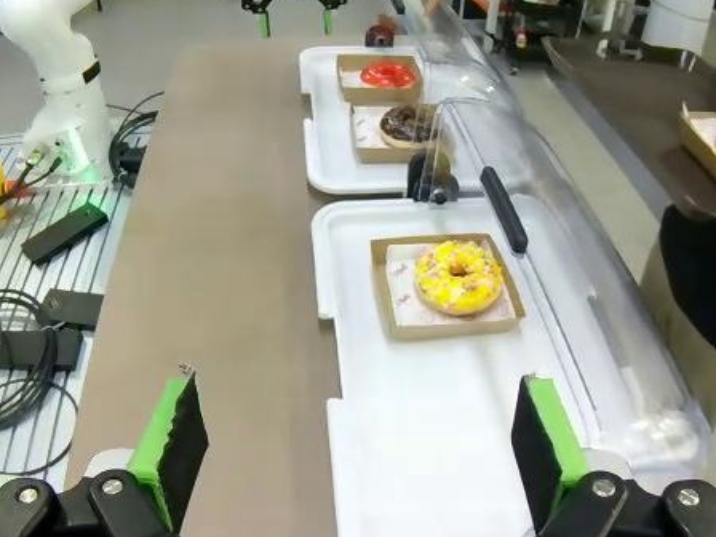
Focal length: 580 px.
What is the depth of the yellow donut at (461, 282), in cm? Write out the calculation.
Physical span ~ 9.3 cm
Opposite edges: (416, 278), (502, 278)
Span in the image = 502 - 416 = 86 px
Depth = focal length * physical span / span in the image = 580 * 9.3 / 86 = 62.7 cm
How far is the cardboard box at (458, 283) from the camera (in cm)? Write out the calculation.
Physical span ~ 14.8 cm
Opposite edges: (377, 291), (513, 279)
Span in the image = sqrt((513 - 377)**2 + (291 - 279)**2) = 137 px
Depth = focal length * physical span / span in the image = 580 * 14.8 / 137 = 62.7 cm
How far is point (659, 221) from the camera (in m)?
2.088
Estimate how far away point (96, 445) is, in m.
0.480
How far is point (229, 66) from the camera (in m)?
1.058
